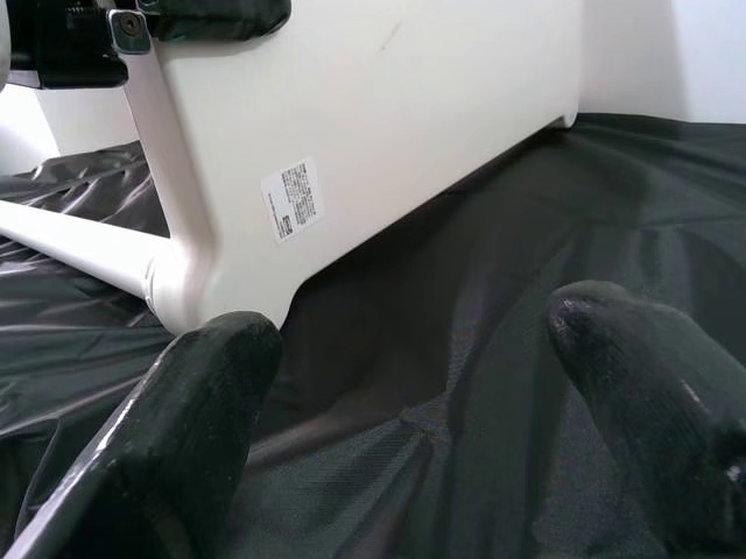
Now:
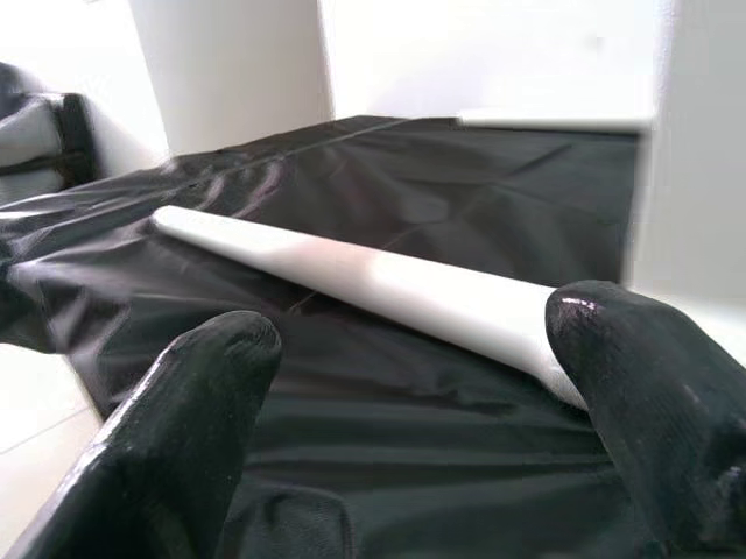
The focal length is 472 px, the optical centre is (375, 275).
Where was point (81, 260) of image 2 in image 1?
out of view
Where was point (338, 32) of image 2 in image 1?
hidden
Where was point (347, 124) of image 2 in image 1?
hidden
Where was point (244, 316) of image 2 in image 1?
on the gripper
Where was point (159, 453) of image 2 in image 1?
on the gripper
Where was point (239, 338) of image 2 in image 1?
on the gripper
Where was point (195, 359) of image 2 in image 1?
on the gripper
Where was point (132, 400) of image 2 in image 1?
on the gripper
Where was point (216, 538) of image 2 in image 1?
on the gripper
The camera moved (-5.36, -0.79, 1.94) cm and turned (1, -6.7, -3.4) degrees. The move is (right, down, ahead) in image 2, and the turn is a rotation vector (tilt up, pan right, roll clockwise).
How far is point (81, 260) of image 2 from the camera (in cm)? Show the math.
In image 1: out of view, so can't triangulate
Depth ~ 31.8 cm
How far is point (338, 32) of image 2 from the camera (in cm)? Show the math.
In image 1: hidden, so can't triangulate
Depth ~ 82.1 cm
